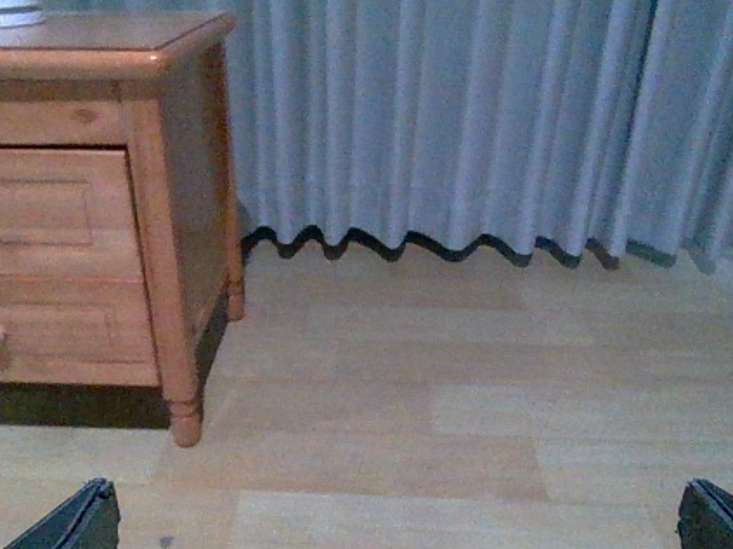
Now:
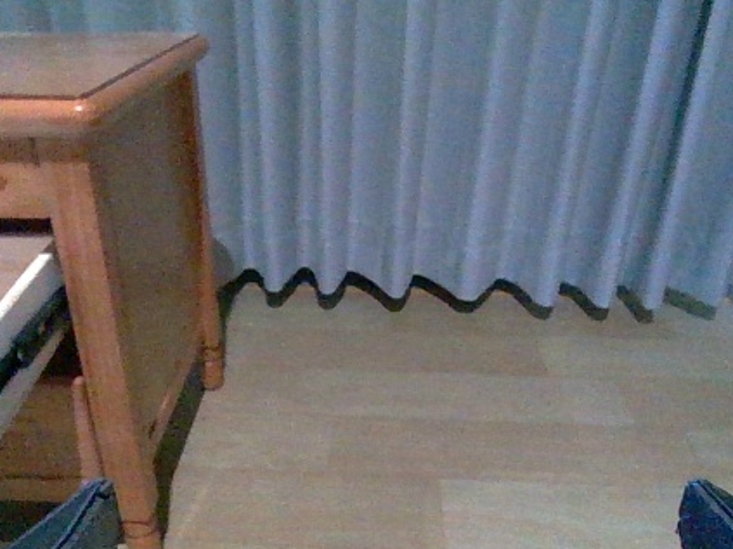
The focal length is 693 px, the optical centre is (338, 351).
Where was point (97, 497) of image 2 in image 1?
on the gripper
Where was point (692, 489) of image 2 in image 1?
on the gripper
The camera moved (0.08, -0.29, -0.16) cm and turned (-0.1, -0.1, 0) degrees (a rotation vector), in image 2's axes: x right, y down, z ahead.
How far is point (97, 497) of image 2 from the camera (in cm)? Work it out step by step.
Same point in image 1: it moves with the camera, so can't triangulate
Estimated depth ≈ 9.3 cm
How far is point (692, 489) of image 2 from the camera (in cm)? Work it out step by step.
Same point in image 1: it moves with the camera, so can't triangulate
Estimated depth ≈ 9.9 cm
